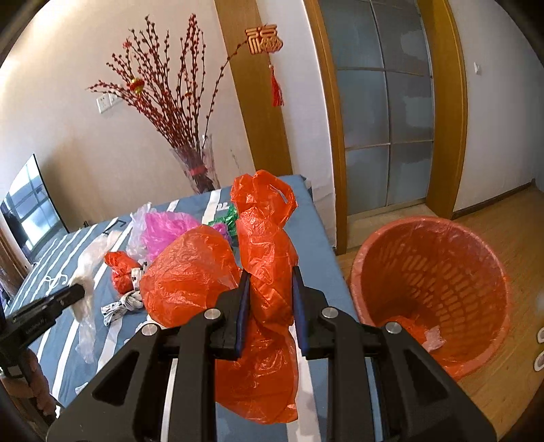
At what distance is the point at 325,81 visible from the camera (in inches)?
28.01

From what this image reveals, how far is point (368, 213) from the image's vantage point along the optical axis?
1.486m

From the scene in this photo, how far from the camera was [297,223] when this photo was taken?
1.199 feet

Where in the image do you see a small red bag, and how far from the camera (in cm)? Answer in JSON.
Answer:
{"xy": [121, 269], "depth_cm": 27.7}

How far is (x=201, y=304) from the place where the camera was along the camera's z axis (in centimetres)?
10.1

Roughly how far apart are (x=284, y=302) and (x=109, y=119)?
1128 millimetres

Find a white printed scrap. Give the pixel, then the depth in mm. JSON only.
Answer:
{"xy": [124, 304], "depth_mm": 240}

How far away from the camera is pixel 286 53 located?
0.647 meters

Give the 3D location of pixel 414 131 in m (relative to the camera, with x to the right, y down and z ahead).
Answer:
(1.004, -0.637, 1.126)

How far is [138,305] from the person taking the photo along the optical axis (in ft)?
0.814

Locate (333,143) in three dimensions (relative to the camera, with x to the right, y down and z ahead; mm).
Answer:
(279, -350, 871)

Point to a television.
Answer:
[31, 204]

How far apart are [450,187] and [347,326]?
166.4 cm

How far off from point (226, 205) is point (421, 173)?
1.576m

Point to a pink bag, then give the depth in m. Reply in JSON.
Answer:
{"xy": [167, 231], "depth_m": 0.287}

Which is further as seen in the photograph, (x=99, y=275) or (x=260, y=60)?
(x=260, y=60)

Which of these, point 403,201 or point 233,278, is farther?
point 403,201

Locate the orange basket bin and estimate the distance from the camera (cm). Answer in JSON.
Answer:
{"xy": [439, 282], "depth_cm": 32.2}

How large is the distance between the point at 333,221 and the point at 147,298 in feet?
3.614

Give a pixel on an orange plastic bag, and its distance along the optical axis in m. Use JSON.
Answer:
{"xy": [265, 258], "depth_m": 0.110}

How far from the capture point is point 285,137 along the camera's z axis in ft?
2.758

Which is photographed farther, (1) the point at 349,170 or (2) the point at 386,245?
(1) the point at 349,170

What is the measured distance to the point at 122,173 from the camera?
86.6 cm
